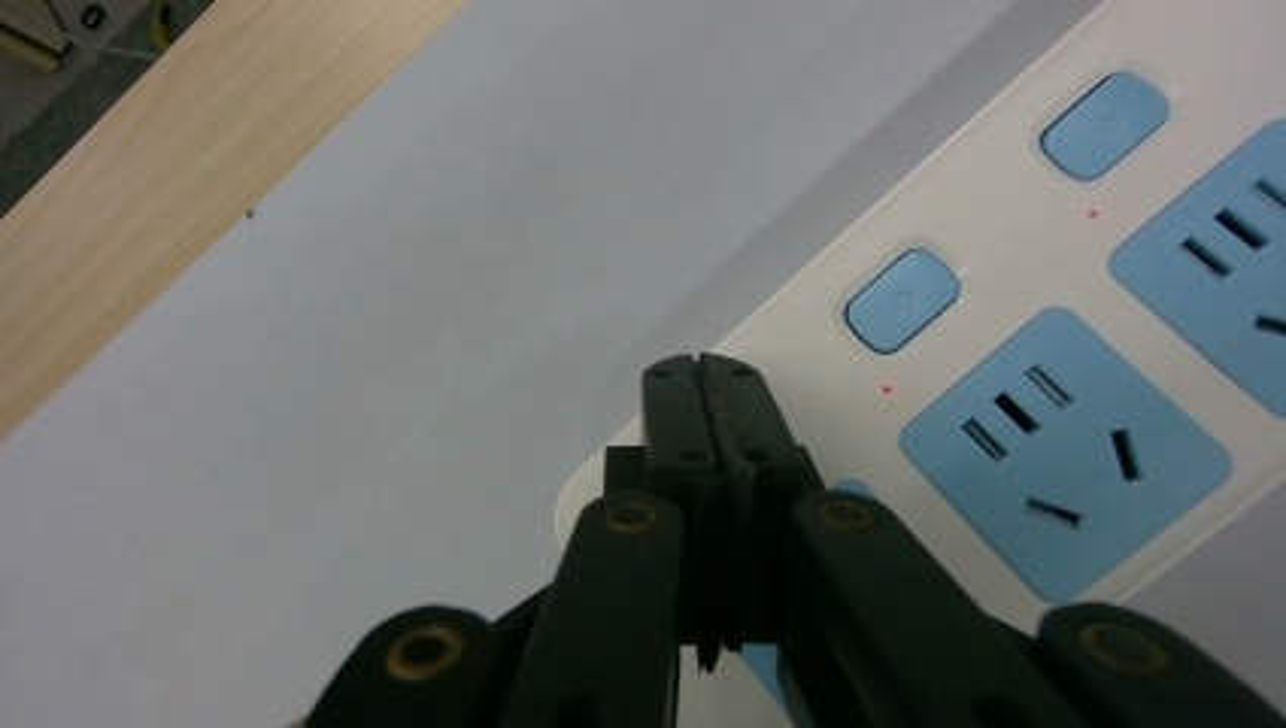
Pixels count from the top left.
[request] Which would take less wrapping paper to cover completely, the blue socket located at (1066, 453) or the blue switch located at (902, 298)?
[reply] The blue switch
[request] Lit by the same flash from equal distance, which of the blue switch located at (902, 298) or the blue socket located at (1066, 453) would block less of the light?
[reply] The blue switch
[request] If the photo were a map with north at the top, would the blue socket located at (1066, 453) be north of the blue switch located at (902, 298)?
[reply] No
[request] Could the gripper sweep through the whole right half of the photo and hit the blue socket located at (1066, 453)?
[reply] Yes
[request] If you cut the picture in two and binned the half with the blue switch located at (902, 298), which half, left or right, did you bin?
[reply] Right
